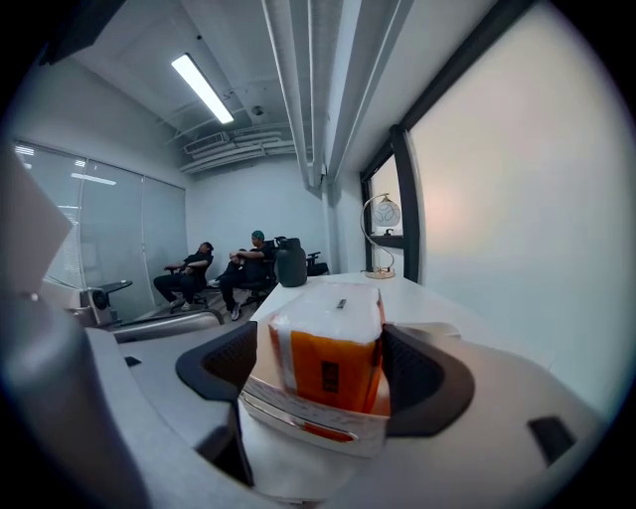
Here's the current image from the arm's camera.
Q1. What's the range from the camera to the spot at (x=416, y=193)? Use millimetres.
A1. 899 millimetres

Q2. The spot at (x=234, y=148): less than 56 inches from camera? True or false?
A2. false

